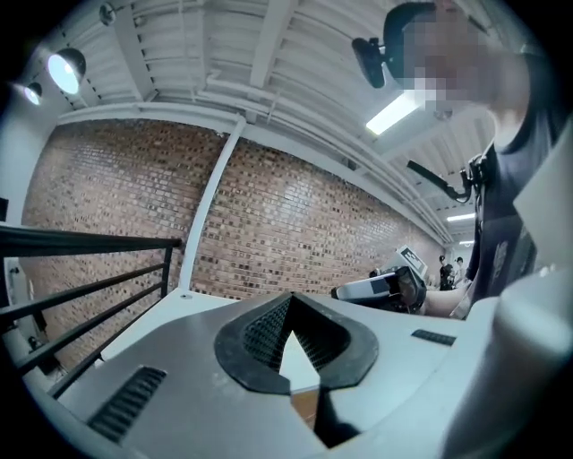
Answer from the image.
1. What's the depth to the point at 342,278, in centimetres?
Approximately 180.1 centimetres.
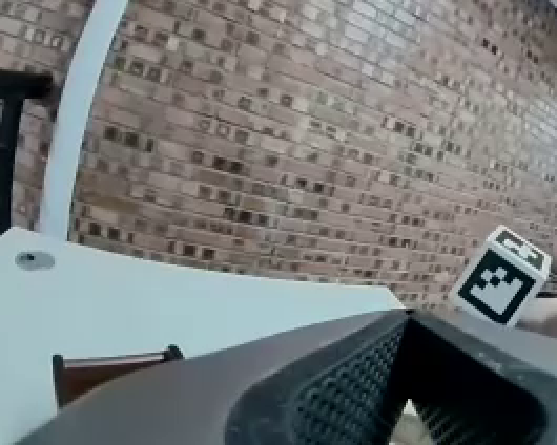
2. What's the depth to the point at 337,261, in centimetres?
Approximately 147.2 centimetres.
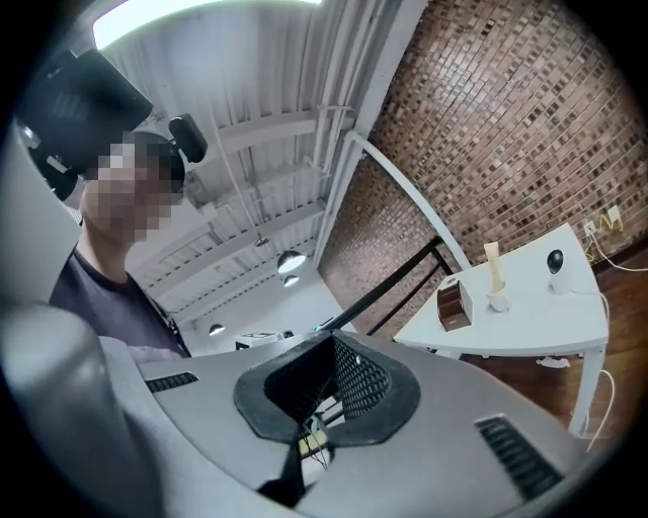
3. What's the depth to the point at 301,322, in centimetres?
Approximately 477.3 centimetres.
